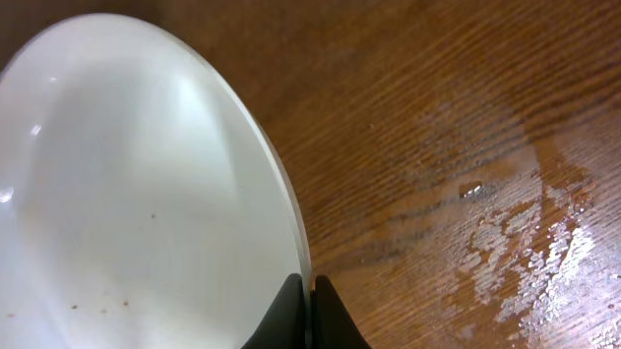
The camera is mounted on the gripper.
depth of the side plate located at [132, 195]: 14cm
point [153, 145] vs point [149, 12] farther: Point [149, 12]
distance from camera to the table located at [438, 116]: 15cm
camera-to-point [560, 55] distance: 14cm
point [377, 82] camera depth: 15cm
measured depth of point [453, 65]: 15cm
